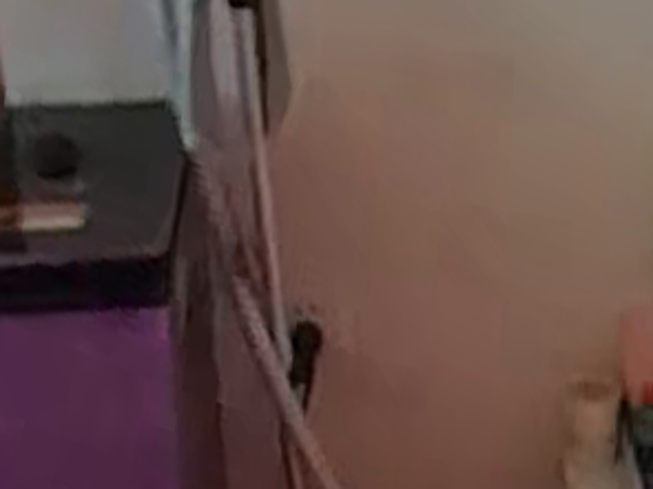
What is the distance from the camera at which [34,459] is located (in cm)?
138.9

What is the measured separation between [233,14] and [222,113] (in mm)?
107

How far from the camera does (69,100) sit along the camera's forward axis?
1750 mm

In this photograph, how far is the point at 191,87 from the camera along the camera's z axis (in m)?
1.411

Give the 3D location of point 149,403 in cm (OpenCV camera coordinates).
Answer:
(-15.2, 13.8, 134.3)

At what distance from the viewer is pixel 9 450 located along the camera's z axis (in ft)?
4.570

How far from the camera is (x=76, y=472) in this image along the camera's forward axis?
1.387 meters

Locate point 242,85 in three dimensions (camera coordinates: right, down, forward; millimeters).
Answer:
(-76, -145, 1423)

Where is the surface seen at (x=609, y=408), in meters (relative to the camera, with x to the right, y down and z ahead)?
(0.321, 0.186, 1.718)

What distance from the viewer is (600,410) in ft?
5.660

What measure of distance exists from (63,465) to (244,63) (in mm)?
394

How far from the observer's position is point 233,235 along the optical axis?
151.2 centimetres

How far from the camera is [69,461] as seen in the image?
1.384 metres

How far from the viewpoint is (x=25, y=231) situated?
1.348m
